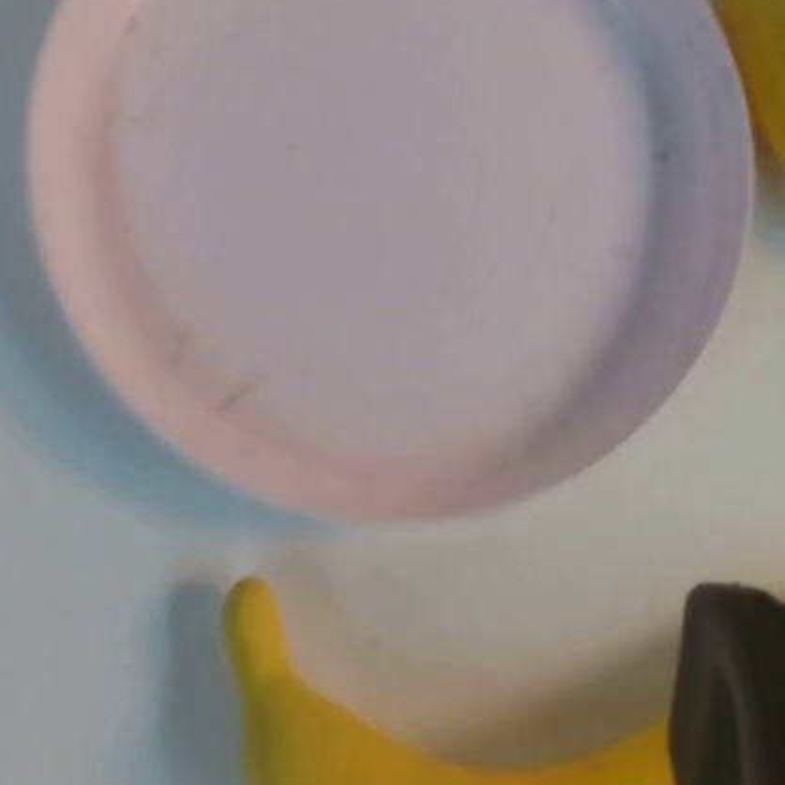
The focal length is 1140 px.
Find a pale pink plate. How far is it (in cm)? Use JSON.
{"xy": [390, 226], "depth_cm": 30.6}
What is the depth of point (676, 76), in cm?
31.2
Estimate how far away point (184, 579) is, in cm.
28.5
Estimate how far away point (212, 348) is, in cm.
29.3
